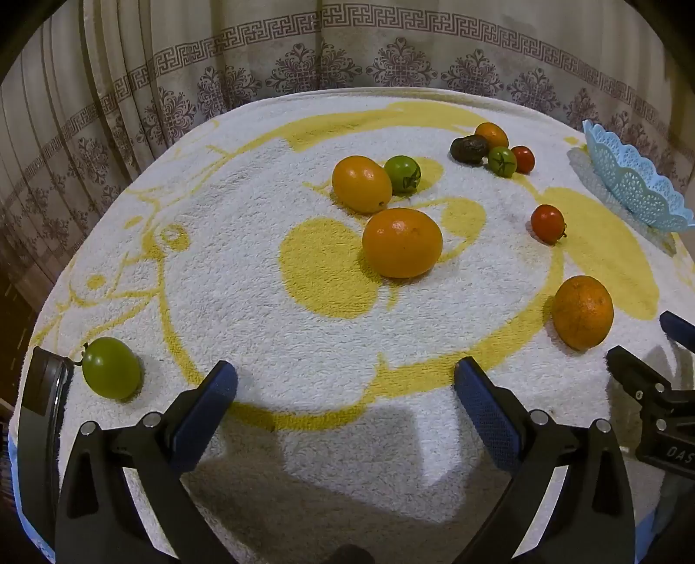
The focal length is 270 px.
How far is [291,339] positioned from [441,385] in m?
0.07

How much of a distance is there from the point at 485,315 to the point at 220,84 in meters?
0.59

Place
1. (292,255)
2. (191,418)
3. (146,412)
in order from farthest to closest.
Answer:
1. (292,255)
2. (146,412)
3. (191,418)

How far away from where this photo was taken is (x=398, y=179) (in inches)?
6.87

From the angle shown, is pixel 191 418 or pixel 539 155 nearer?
pixel 191 418

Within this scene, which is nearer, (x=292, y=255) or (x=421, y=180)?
(x=292, y=255)

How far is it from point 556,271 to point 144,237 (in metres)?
0.31

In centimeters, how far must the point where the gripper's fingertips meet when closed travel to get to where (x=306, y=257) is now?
5.9

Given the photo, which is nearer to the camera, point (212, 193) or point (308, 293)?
point (308, 293)

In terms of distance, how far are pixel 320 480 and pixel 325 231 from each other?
134mm

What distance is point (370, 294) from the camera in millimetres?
134

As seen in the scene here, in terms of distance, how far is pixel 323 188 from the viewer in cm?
19.0

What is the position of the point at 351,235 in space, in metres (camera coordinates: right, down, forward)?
(0.004, -0.031, 0.160)

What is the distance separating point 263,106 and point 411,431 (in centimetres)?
45.7

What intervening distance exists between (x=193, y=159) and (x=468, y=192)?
291 millimetres

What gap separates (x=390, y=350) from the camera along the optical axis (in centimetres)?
11.6

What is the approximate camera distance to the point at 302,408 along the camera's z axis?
10.2 cm

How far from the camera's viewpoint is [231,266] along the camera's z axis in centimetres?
14.9

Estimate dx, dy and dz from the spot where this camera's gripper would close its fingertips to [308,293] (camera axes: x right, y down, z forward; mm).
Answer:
(-18, -31, 5)

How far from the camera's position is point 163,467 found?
43mm

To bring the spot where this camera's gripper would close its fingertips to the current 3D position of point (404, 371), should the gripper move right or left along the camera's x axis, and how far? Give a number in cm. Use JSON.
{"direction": "right", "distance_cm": 2.6}

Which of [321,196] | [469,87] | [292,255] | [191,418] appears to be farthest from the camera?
[469,87]

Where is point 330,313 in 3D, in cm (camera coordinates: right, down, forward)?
(-0.7, 1.3, 12.9)

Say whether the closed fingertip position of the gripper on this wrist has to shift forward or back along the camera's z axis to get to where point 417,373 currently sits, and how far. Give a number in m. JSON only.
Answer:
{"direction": "back", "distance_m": 0.022}

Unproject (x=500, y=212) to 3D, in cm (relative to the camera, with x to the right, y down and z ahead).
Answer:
(11.6, -5.5, 17.0)

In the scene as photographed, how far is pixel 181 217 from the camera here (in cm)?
18.2

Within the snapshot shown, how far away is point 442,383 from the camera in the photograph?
105 millimetres
